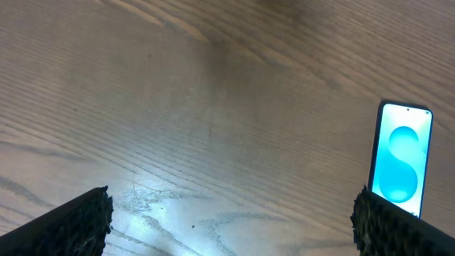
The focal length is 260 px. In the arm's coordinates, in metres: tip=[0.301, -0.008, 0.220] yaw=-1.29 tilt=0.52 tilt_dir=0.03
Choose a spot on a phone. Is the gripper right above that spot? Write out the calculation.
Phone: at (404, 119)
Where the gripper would land: (207, 147)
Offset right in the image ≈ 0.261 m
Offset up in the image ≈ 0.038 m
Image right, in the arm's axes = (cos(yaw), sin(yaw)) = (cos(-1.29), sin(-1.29)) = (0.277, -0.961)
Image up, in the arm's axes = (-sin(yaw), cos(yaw)) = (0.961, 0.277)
Move = offset right * image right + offset up * image up = 0.261 * (0.277, -0.961) + 0.038 * (0.961, 0.277) = (0.109, -0.240) m
Goal = tip + move = (0.301, -0.008) + (0.109, -0.240) = (0.410, -0.248) m
Length of the move = sqrt(0.109^2 + (-0.240)^2) = 0.264 m
Lined up (within 0.02 m)? 0.264 >= 0.02, so no
